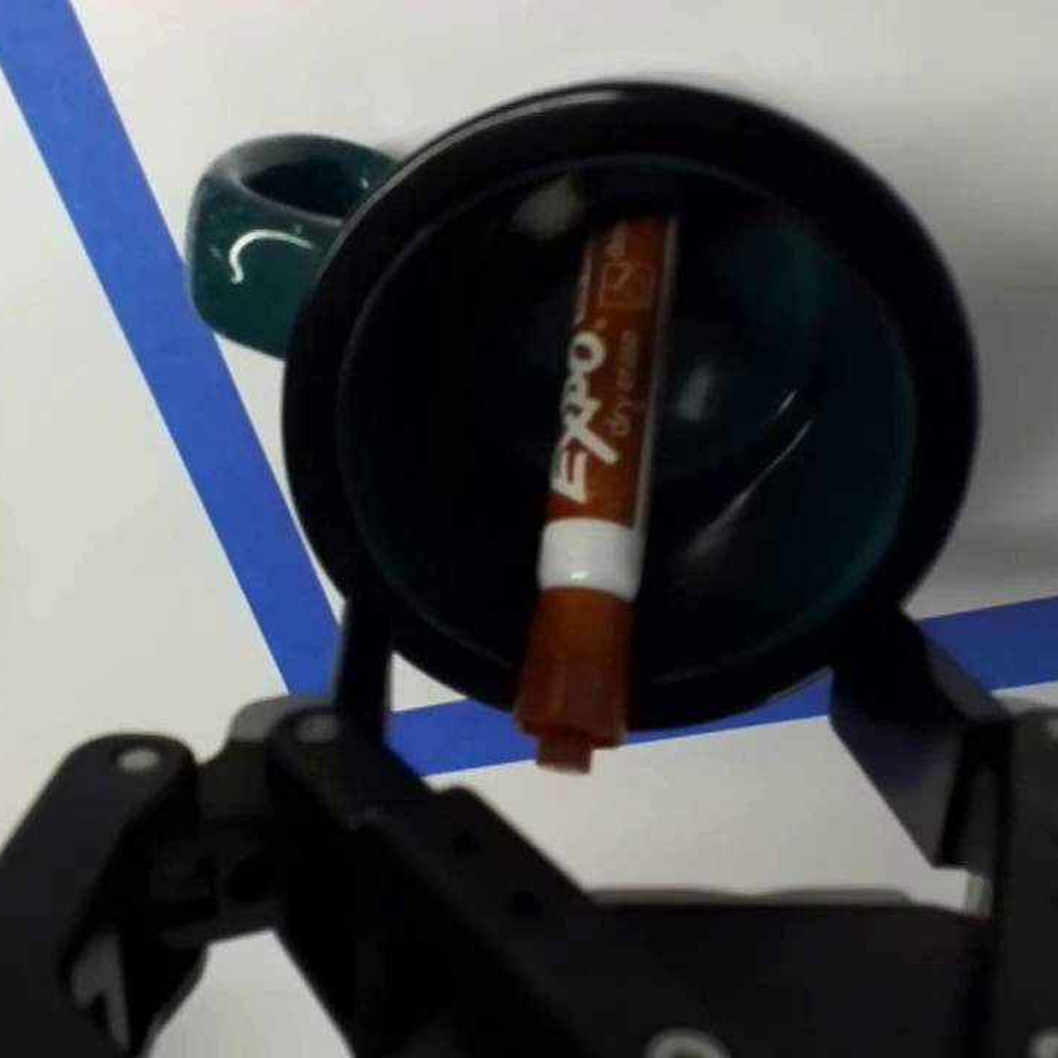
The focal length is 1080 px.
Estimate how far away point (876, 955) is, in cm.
8.9
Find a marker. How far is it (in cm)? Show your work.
Position in the image: (594, 428)
Edges: (565, 770), (622, 219)
Size in the image = √((622 - 565)² + (770 - 219)²) = 554 px
Physical size ≈ 9.7 cm
Depth = focal length · physical size / size in the image = 1080 · 9.7 / 554 = 18.9 cm
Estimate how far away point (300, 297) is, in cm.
18.0
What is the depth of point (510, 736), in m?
0.308
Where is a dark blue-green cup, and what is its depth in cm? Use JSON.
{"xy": [947, 397], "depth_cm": 14.8}
